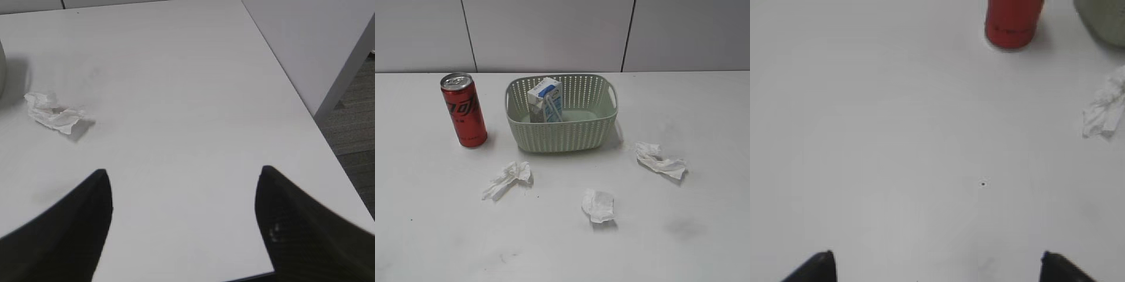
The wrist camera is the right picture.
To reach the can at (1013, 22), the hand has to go right.
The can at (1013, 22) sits 40.1 centimetres from the camera.
